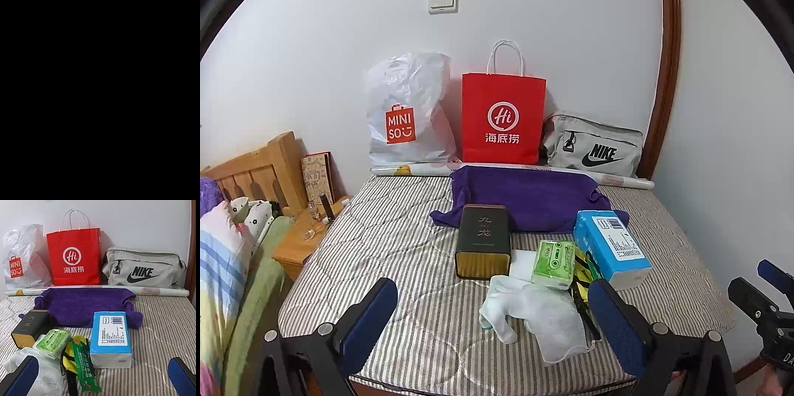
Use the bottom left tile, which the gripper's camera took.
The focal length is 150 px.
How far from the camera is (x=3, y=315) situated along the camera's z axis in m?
0.553

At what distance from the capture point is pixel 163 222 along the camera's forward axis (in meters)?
0.653

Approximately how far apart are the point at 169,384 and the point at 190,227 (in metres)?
0.758

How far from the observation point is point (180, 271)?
67.8cm

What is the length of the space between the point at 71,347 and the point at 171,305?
43.0 cm

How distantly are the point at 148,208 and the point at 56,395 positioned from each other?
0.814m

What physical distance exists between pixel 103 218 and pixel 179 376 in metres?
0.747

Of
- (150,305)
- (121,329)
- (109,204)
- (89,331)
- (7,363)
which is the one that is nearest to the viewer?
(7,363)

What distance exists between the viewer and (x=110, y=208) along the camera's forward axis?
2.136 ft

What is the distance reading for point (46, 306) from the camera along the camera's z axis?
57.7 centimetres

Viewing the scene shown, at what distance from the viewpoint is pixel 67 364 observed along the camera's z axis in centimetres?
29.4

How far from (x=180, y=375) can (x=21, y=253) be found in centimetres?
73.1

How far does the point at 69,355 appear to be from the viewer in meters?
0.319

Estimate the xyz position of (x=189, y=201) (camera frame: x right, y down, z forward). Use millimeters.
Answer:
(462, -521, 569)

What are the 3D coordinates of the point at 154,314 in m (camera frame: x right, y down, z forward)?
(0.200, 0.055, 0.515)

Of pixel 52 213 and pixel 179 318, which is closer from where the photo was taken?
pixel 179 318

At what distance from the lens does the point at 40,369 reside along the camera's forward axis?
282 mm

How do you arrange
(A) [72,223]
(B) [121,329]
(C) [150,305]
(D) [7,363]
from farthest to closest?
1. (A) [72,223]
2. (C) [150,305]
3. (B) [121,329]
4. (D) [7,363]

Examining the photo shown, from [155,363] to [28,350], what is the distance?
0.312 metres

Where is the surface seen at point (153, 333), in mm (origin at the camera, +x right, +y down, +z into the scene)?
(168, 104, 428)

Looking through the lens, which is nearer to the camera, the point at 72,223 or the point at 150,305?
the point at 150,305

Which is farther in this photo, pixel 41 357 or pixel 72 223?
pixel 72 223

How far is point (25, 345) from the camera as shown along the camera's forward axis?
14.73 inches
